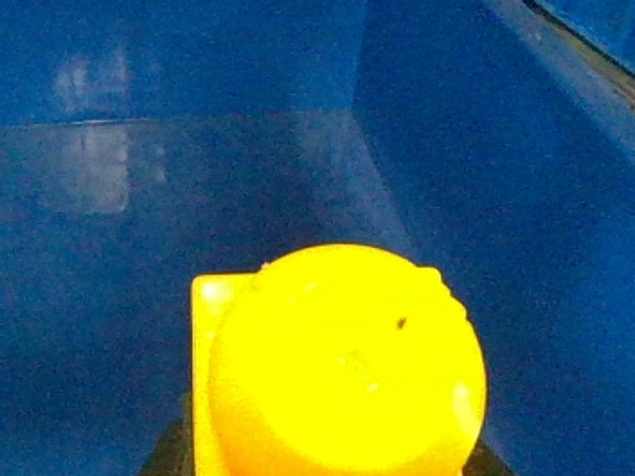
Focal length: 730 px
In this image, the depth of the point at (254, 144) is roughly 57.4cm.
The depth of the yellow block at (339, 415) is 6.5cm.
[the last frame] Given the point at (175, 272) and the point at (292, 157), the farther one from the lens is the point at (292, 157).
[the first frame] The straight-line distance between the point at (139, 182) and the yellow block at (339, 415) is 48.7cm.
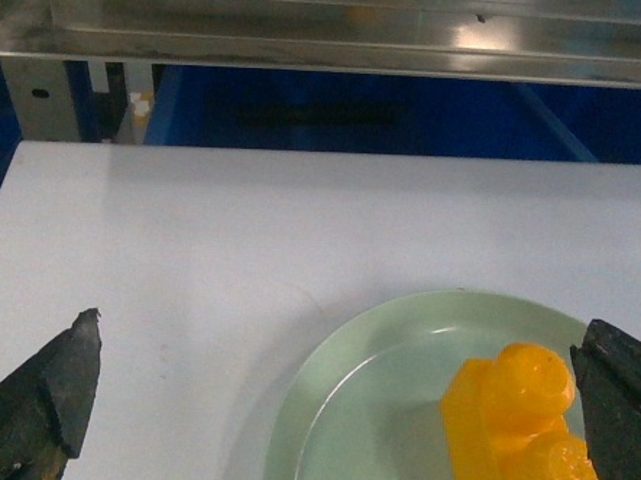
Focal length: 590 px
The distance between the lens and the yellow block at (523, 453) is 18.5cm.
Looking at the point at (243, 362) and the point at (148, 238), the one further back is the point at (148, 238).
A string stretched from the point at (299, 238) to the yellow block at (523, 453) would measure 15.1cm.
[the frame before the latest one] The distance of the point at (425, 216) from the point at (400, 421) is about 40.5cm.
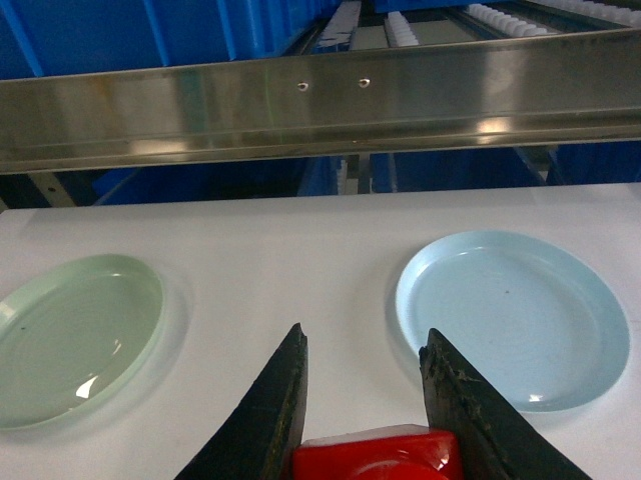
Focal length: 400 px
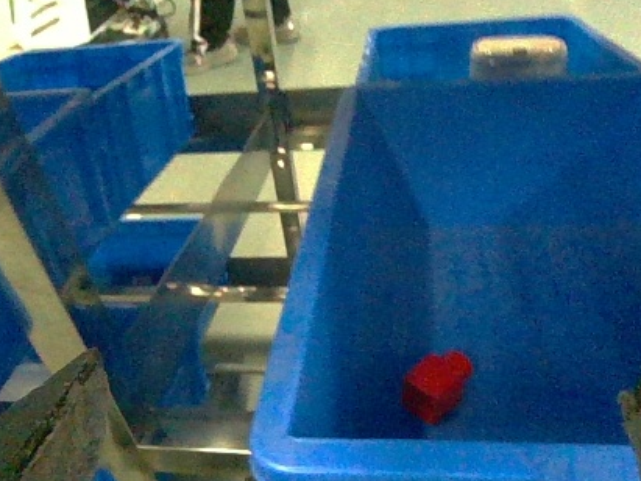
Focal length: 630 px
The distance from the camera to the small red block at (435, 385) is 46.9cm.
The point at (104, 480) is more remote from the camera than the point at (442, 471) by 57.3cm.
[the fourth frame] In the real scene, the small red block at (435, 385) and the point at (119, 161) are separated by 55.1cm, point to point.
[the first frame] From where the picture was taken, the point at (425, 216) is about 46.5cm away.
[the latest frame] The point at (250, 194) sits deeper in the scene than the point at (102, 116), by 15.6cm.
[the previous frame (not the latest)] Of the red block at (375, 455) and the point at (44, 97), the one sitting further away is the point at (44, 97).
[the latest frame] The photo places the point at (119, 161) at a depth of 83.1cm.
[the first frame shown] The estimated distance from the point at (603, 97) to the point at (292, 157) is 29.6cm.
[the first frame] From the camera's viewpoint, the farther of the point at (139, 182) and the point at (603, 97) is the point at (139, 182).
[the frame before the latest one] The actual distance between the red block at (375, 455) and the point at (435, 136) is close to 38.6cm.
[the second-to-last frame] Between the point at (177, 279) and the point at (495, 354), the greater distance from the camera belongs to the point at (177, 279).
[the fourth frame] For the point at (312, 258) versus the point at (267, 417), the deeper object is the point at (312, 258).
